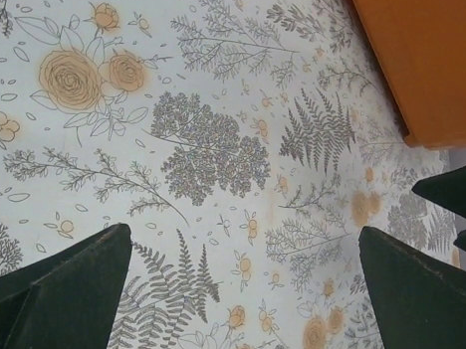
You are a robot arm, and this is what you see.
Estimate how far the orange tub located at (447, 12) sits to the left or right of the gripper tips. Reply in plain English.
Answer: About 0.226 m to the right, I think.
Is the orange tub beyond where the jaws end up after a 0.5 m advance along their pointing direction?
Answer: No
